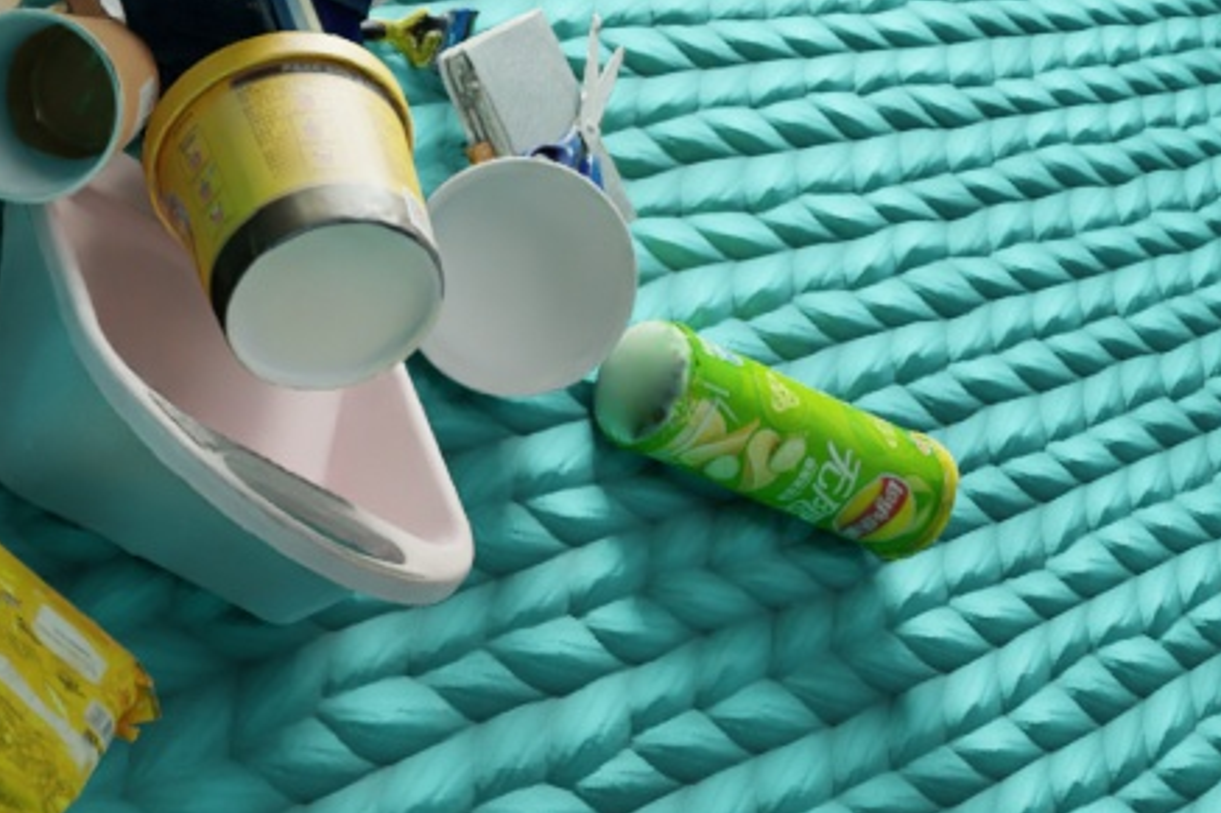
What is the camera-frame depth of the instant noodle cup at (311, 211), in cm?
107.6
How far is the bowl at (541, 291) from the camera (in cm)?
128.2
